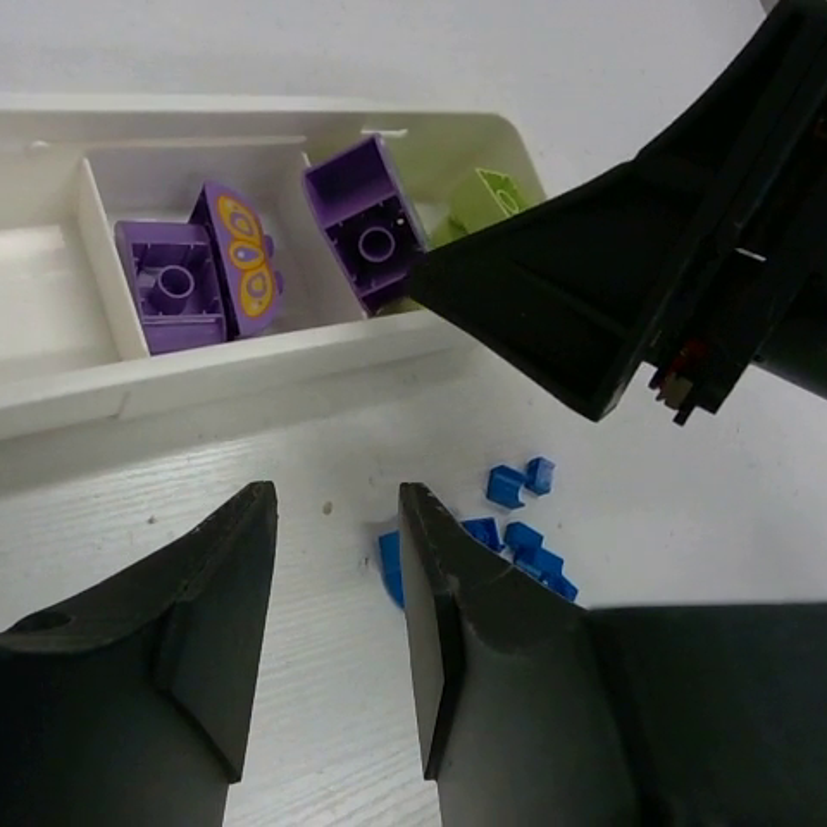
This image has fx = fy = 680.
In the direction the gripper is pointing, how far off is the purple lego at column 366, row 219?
about 12.8 centimetres
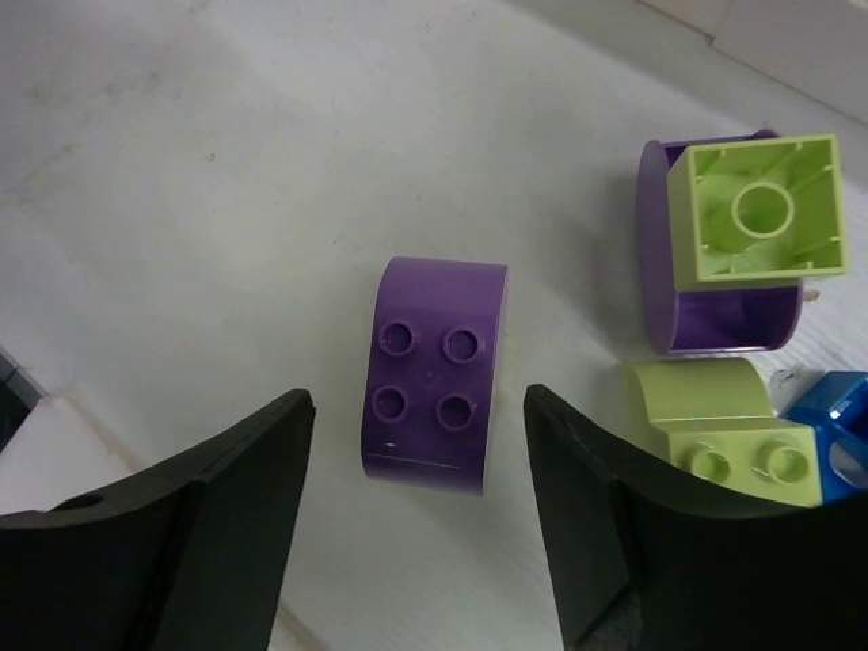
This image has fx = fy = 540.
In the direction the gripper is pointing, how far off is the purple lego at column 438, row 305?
about 0.8 centimetres
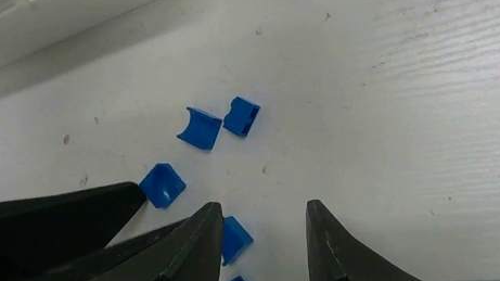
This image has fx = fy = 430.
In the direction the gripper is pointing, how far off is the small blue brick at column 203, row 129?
about 5.9 centimetres
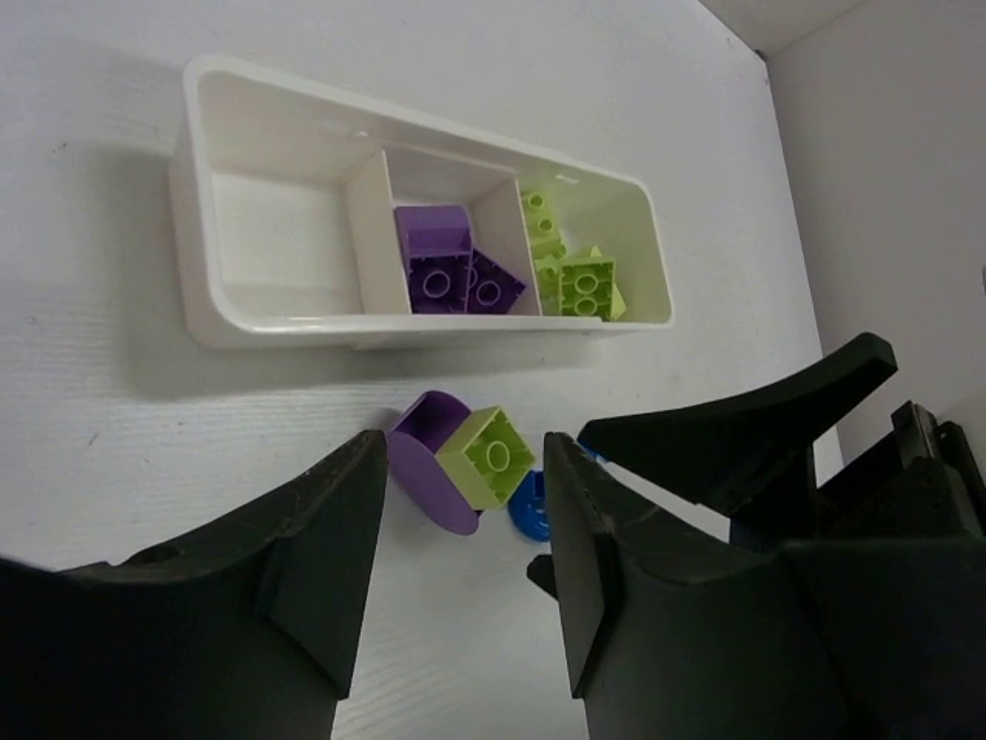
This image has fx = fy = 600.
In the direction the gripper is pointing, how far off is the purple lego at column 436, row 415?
about 8.2 centimetres
